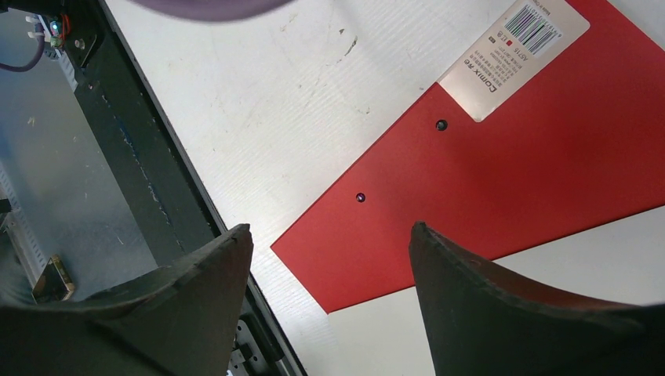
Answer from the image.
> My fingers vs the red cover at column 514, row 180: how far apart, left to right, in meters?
From here, 0.124 meters to the right.
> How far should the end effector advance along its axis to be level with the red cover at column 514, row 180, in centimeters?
Approx. 7.0 centimeters.
